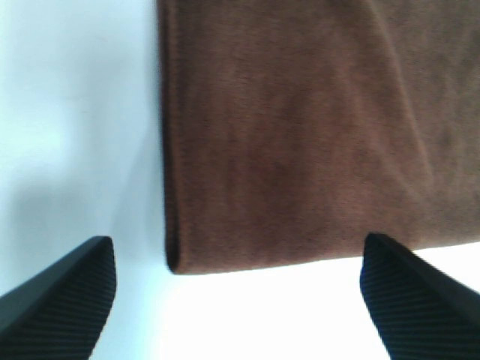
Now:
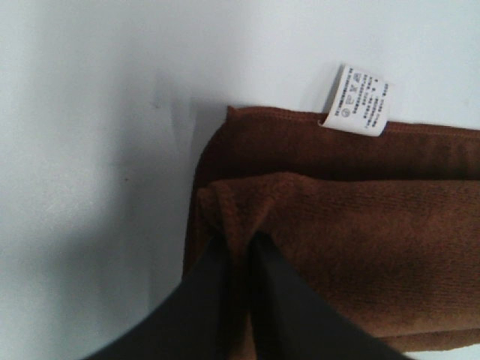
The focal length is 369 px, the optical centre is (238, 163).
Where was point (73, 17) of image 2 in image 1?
out of view
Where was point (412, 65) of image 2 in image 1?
out of view
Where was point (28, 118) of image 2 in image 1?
out of view
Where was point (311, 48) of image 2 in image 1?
out of view
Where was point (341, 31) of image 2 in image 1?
out of view
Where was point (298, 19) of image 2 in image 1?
out of view
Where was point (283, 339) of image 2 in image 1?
on the gripper
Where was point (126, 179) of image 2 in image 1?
[85, 112]
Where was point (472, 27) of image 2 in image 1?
out of view
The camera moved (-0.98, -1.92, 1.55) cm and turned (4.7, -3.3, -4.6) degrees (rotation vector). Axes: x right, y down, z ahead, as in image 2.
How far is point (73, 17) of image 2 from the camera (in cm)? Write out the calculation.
In image 1: out of view, so can't triangulate
Depth ~ 13.7 cm
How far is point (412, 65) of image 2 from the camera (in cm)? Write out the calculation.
In image 1: out of view, so can't triangulate
Depth ~ 18.6 cm
